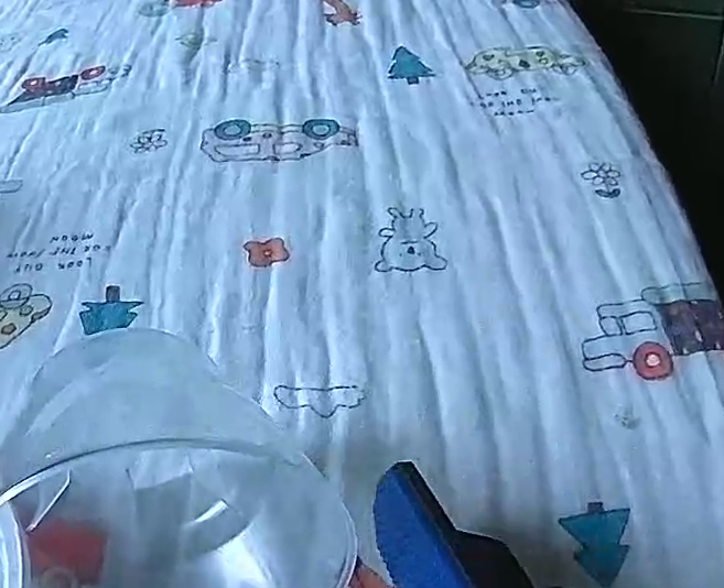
[request] Depth estimate for the surface at <201, 18>, please. (Unit: cm)
[reply] 30.3 centimetres
[request] Is it the surface at <267, 14> or the surface at <593, 402> that's farther from the camera?
[reply] The surface at <267, 14>
[request] Report the depth value at the surface at <638, 427>. (Unit: cm)
[reply] 14.7 centimetres
[request] how far apart the surface at <201, 18> and the surface at <638, 427>
(Unit: cm)
[reply] 26.5 centimetres
[request] Work out how far the surface at <644, 417> is from the camera's viewpoint. (Unit: cm)
[reply] 14.9 centimetres
[request] Estimate, in the real 3D scene, the distance from the surface at <644, 417> to the surface at <666, 399>. (Unit: cm)
[reply] 0.9 centimetres
[request] please estimate depth for the surface at <666, 399>
(Unit: cm)
[reply] 15.2 centimetres
